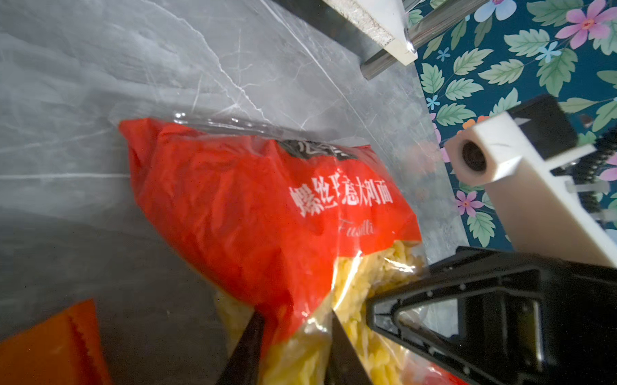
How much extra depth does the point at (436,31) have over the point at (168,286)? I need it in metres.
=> 0.170 m.
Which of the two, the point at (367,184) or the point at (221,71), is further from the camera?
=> The point at (221,71).
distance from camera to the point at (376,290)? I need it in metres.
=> 0.136 m.
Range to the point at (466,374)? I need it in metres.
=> 0.126 m.
